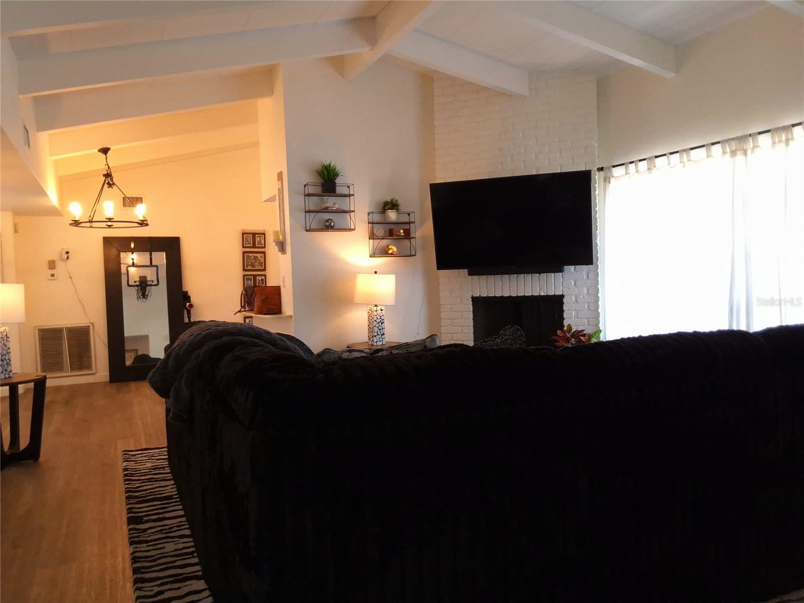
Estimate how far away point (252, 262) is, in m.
8.591
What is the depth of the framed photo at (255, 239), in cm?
898.9
